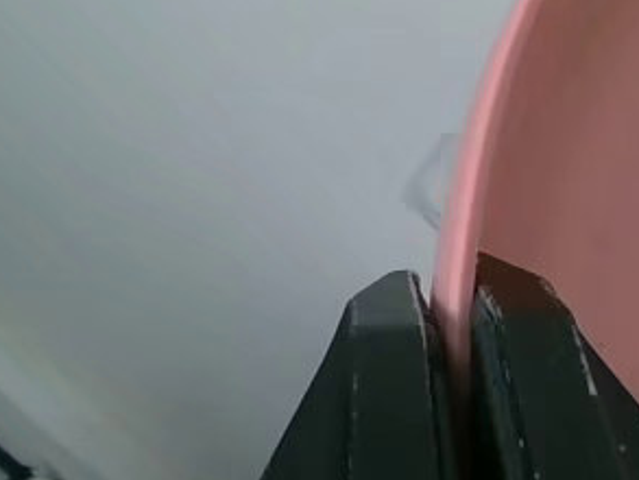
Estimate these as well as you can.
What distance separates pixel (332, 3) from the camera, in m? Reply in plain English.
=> Roughly 0.773 meters from the viewpoint.
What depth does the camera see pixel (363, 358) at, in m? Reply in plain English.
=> Approximately 0.073 meters.
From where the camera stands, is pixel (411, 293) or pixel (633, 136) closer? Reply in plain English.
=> The closer one is pixel (411, 293).
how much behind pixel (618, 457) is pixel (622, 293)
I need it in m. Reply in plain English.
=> My estimate is 0.059 meters.
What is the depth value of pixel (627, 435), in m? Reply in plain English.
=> It's about 0.065 meters away.
